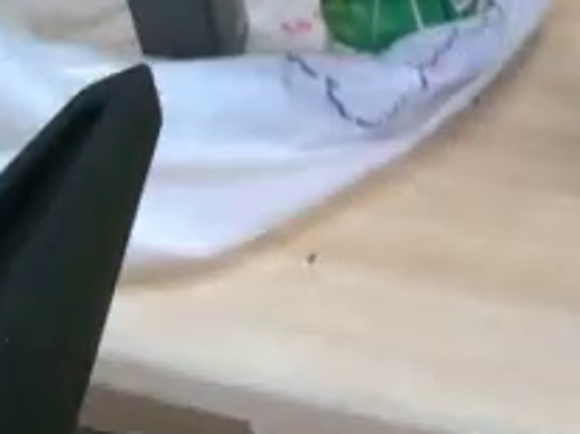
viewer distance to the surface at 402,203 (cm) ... 34.3
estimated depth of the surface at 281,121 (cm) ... 35.8
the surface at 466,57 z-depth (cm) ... 35.4
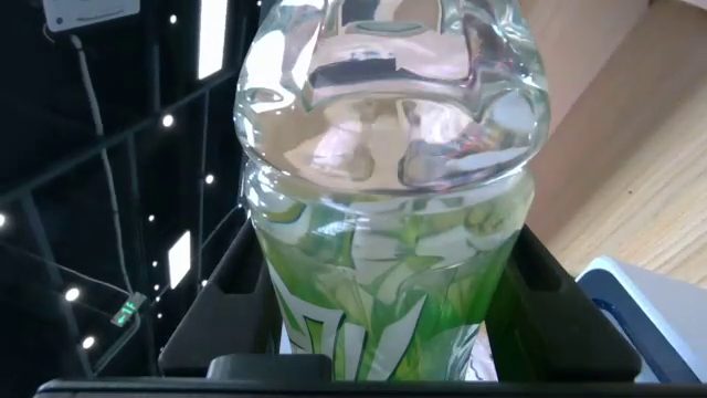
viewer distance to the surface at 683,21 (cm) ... 27.0
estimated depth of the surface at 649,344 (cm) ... 12.5
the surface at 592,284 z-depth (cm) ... 15.8
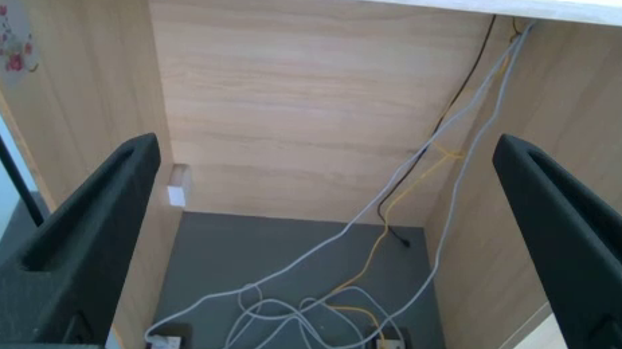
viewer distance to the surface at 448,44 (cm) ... 94.5
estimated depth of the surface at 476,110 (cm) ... 106.1
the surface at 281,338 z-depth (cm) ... 114.6
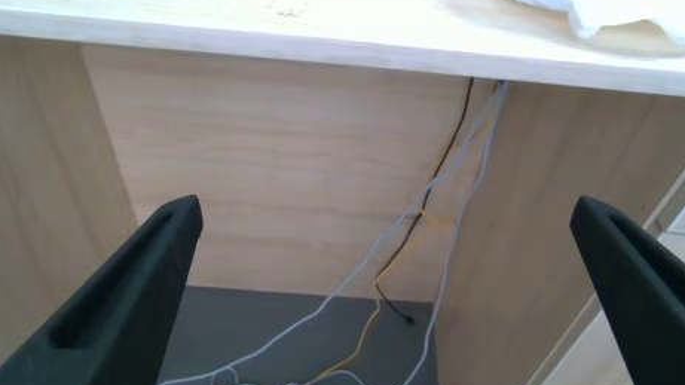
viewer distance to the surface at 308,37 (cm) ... 32.5
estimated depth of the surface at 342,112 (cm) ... 94.9
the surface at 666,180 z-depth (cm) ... 43.5
